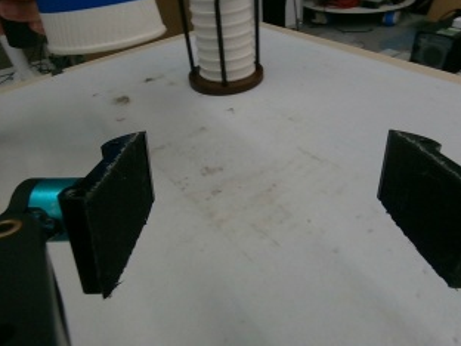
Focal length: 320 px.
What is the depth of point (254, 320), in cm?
19.2
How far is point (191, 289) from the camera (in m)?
0.211
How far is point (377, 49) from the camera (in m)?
2.247
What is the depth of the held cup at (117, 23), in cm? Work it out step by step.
Actual size ≈ 7.0 cm
Edges: (43, 23), (163, 23)
Size in the image = 163 - 43 = 120 px
Distance = focal length · actual size / size in the image = 320 · 7.0 / 120 = 18.7 cm
